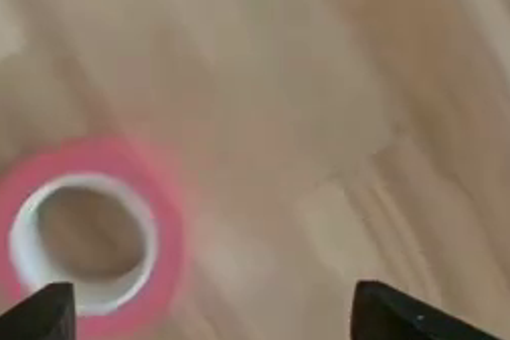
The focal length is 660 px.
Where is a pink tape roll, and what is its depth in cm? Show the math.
Position in the image: (102, 164)
Endpoints: (42, 154), (131, 331)
Size in the image = sqrt((131 - 42)^2 + (331 - 154)^2) = 198 px
Actual size: about 6.1 cm
Depth = focal length * actual size / size in the image = 660 * 6.1 / 198 = 20.3 cm
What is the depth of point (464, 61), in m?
0.206
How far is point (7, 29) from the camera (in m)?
0.212
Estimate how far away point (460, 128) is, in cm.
21.0
